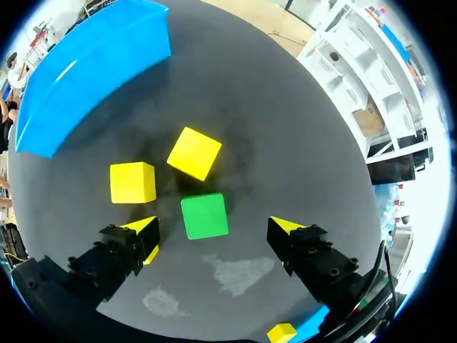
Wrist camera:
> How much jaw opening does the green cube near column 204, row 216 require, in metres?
About 0.029 m across.
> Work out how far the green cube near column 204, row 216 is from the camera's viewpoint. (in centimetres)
Approximately 9.7 cm.
